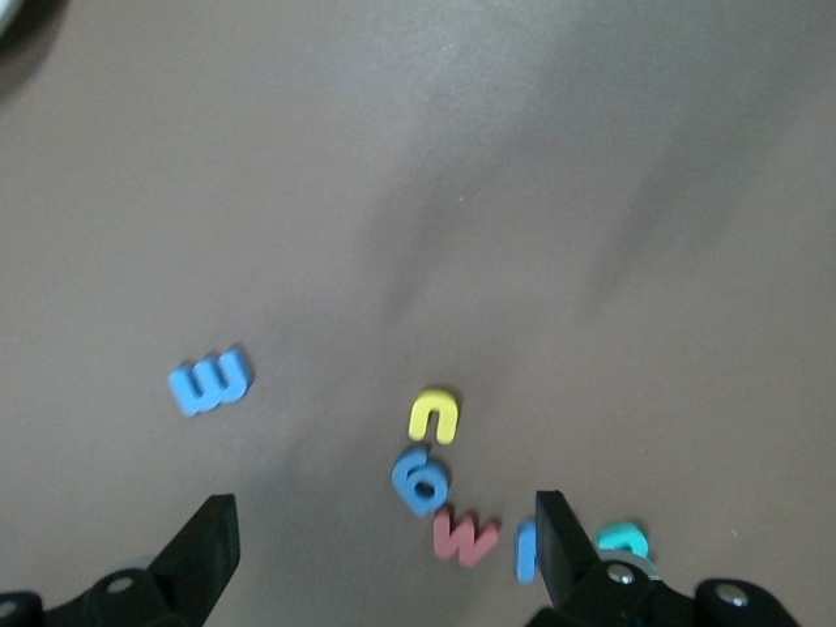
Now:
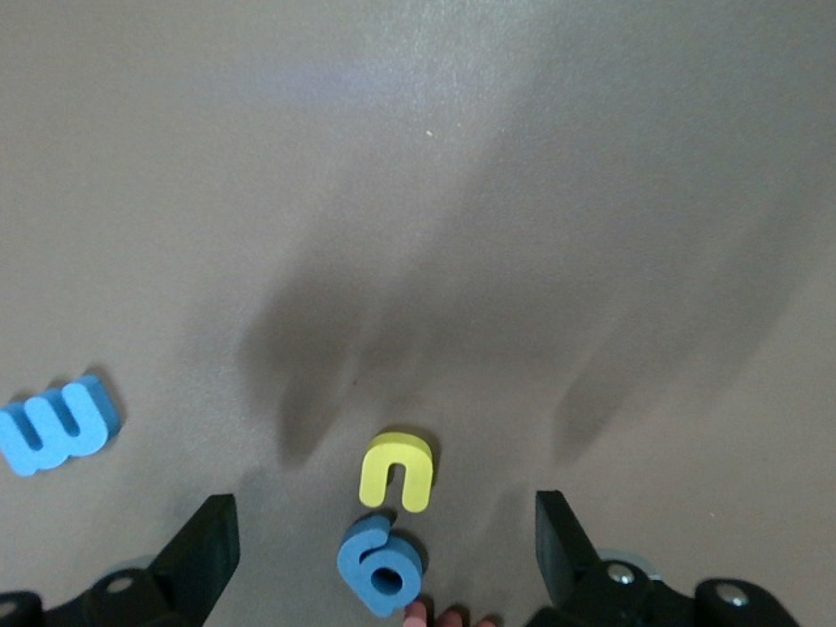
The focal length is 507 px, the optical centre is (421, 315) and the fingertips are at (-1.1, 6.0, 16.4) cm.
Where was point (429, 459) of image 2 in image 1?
[455, 408]
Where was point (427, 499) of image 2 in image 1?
[453, 436]
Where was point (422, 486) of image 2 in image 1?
[450, 427]
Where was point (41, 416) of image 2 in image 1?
[203, 375]
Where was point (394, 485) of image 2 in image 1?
[431, 425]
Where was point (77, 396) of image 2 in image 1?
[228, 362]
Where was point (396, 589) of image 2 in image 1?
[430, 497]
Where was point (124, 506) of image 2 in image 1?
[250, 438]
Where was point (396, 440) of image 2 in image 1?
[434, 394]
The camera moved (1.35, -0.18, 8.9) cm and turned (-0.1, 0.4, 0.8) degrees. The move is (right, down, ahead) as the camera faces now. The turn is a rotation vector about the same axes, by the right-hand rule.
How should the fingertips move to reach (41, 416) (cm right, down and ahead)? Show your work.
Same point in image 1: (203, 375)
Lens distortion: small
Corrected for the turn = (203, 375) rotated by (0.1, -0.4, -0.8) degrees = (200, 377)
Disparity in x = 200 - 41 = 159 px
Pixels from centre = 200 - 421 = -221 px
Depth = (focal length * move right - pixels from centre * move ahead) / disparity = (507 * 1.35 - (-221) * 8.9) / 159 = (684.45 - (-1966.9)) / 159 = 2651.35 / 159 = 16.7 cm
Right of the camera ~ -12.7 cm
Down from the camera ~ 3.4 cm
Offset = (right, down, depth) - fingertips = (-12.7, 3.4, 16.7) - (-1.1, 6.0, 16.4) = (-11.6, -2.6, 0.3) cm
Between the fingers? no
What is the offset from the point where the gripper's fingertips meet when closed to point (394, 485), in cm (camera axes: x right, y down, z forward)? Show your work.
Same point in image 1: (431, 425)
Lens distortion: small
Corrected for the turn = (431, 425) rotated by (0.1, -0.4, -0.8) degrees = (429, 424)
Disparity in y = 424 - 485 = -61 px
Pixels from centre = 424 - 315 = 109 px
Depth = (focal length * move down - pixels from centre * move ahead) / disparity = (507 * (-0.18) - 109 * 8.9) / (-61) = (-91.26 - 970.1) / (-61) = -1061.36 / (-61) = 17.4 cm
Right of the camera = (x - centre x) * depth / focal length = (394 - 421) * 17.4 / 507 = -0.9 cm
Down from the camera = (y - centre y) * depth / focal length = (485 - 315) * 17.4 / 507 = 5.8 cm
Offset = (right, down, depth) - fingertips = (-0.9, 5.8, 17.4) - (-1.1, 6.0, 16.4) = (0.2, -0.2, 1.0) cm
Between the fingers? maybe
